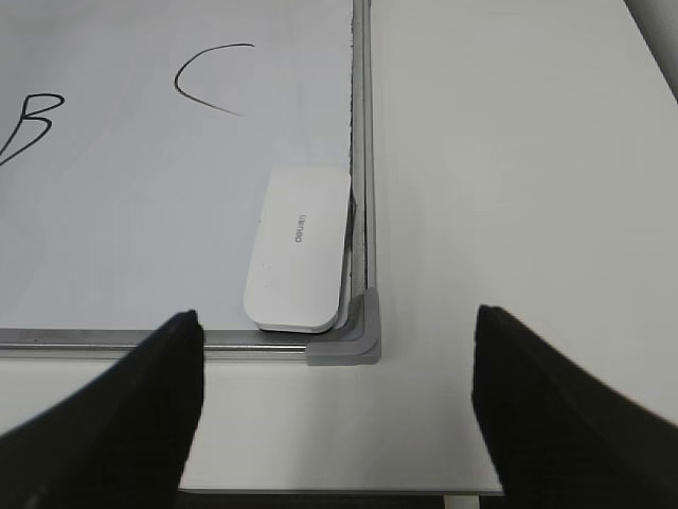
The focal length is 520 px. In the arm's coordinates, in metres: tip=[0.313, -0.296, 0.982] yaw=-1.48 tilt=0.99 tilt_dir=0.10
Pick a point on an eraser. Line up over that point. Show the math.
Eraser: at (298, 248)
Spot straight below the gripper: (335, 474)
Gap right in the image ≈ -0.022 m
Gap up in the image ≈ 0.130 m
Image right, in the arm's axes = (cos(yaw), sin(yaw)) = (cos(-1.48), sin(-1.48)) = (0.091, -0.996)
Image up, in the arm's axes = (-sin(yaw), cos(yaw)) = (0.996, 0.091)
Move = gap right · image right + gap up · image up = -0.022 · (0.091, -0.996) + 0.130 · (0.996, 0.091) = (0.127, 0.034) m
Goal = tip + move = (0.313, -0.296) + (0.127, 0.034) = (0.440, -0.262) m
Length of the move = √(0.127² + 0.034²) = 0.131 m
Lined up before the move (within 0.02 m)? 0.131 ≥ 0.02, so no
